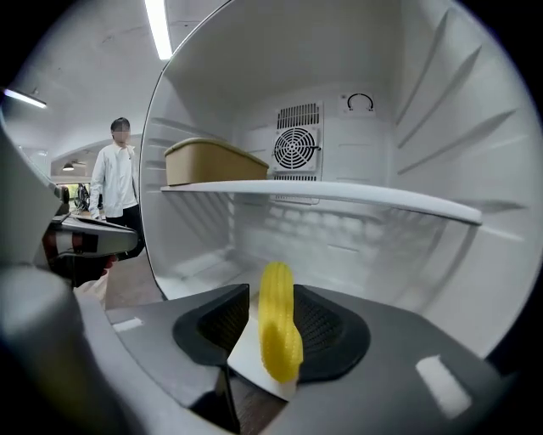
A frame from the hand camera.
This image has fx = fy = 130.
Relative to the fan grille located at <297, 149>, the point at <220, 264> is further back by 46 mm.
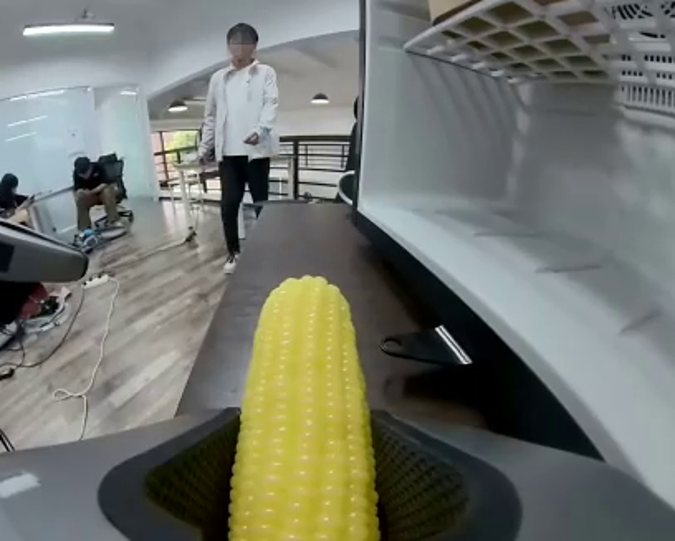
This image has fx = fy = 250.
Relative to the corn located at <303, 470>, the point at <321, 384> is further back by 28 mm.
